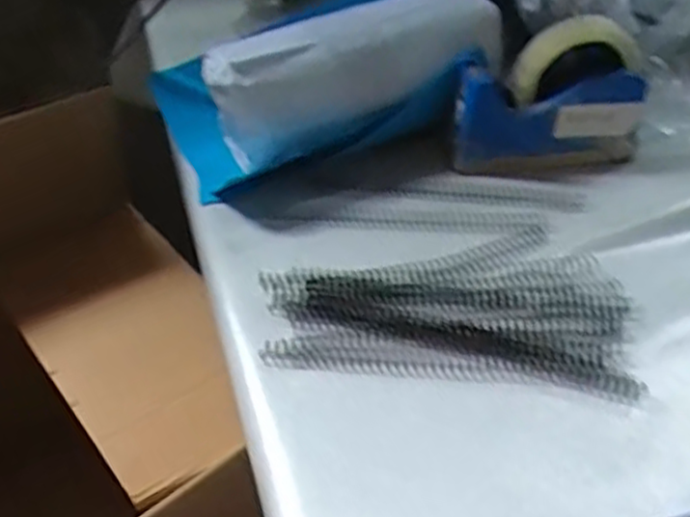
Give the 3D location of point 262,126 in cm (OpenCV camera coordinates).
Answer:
(-6.7, -10.8, 59.9)

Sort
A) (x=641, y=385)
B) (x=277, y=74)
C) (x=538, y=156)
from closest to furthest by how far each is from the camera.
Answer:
(x=641, y=385) → (x=277, y=74) → (x=538, y=156)

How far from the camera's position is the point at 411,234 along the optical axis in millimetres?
591

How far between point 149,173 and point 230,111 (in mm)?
361

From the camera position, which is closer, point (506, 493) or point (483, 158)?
point (506, 493)

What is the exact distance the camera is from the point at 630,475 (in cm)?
44.0

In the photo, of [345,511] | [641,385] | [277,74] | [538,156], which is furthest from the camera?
[538,156]

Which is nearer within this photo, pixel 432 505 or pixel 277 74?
pixel 432 505

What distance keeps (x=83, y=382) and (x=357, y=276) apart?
0.271 metres

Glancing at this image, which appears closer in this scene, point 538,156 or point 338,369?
point 338,369

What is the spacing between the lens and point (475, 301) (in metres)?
0.528

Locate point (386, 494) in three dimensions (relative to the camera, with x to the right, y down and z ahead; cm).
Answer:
(2.4, 14.0, 43.1)

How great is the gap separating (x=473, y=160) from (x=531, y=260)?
11.5 cm

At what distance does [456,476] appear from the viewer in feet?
1.447

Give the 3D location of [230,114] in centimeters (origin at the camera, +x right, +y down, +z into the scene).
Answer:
(-9.6, -12.0, 60.8)

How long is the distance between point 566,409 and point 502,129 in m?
0.254

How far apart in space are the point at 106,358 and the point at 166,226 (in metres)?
0.296

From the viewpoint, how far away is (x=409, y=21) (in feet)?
1.981

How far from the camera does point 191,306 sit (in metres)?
0.660

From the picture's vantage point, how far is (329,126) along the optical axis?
0.612 meters

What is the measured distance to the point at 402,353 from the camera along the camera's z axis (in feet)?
1.637

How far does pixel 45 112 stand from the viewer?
642 millimetres

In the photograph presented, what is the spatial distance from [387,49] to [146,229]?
1.081ft
